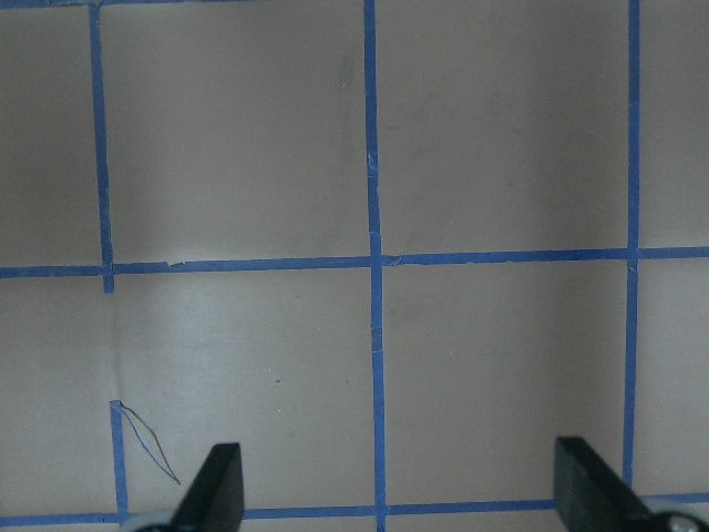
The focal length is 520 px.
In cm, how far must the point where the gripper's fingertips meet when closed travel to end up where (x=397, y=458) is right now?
35.4

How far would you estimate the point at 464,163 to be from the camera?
468 mm

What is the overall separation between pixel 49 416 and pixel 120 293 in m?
0.137

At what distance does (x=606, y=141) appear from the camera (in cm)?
46.8

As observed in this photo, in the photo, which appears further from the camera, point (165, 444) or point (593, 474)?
point (165, 444)

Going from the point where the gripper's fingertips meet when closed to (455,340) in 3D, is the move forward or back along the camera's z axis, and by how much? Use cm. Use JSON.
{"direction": "forward", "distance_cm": 32.2}

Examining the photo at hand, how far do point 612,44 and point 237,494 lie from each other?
490 mm

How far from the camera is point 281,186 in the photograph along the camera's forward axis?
1.536ft

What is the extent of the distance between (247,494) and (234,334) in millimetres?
156

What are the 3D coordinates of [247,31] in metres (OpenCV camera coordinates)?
(-0.097, -0.208, 0.456)

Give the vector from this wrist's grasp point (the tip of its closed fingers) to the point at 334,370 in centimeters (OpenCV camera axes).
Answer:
(-3.3, 4.0, 32.3)

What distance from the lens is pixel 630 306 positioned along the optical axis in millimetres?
481

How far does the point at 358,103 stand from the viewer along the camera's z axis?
463mm

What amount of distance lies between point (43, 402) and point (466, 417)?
0.399 metres

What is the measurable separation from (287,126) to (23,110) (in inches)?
9.32

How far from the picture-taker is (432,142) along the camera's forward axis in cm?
46.6

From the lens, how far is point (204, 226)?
470 millimetres

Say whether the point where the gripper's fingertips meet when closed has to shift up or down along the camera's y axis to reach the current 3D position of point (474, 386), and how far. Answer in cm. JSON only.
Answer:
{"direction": "down", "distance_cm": 5.6}

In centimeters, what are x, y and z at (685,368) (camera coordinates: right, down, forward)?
(31.2, 9.7, 48.7)

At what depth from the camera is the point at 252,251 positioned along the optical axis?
47.3 cm

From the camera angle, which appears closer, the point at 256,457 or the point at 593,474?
the point at 593,474

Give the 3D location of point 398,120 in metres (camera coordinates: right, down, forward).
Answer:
(0.037, -0.131, 0.464)

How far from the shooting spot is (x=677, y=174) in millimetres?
472

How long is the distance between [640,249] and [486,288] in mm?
147
